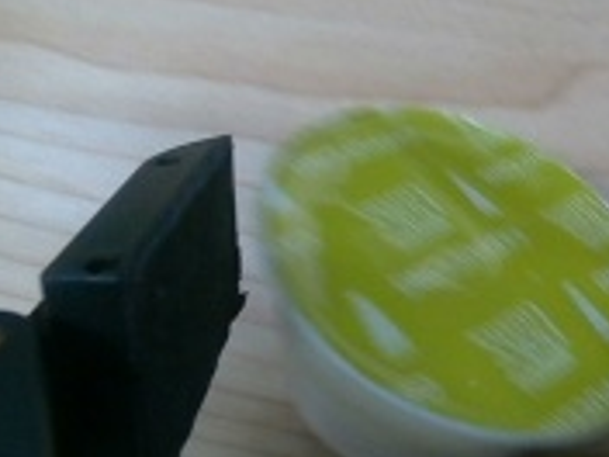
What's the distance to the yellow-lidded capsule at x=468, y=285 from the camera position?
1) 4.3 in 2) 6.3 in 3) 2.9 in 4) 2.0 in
3
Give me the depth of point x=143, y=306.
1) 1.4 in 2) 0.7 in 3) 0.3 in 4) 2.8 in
4
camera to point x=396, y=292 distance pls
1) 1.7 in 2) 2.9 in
2
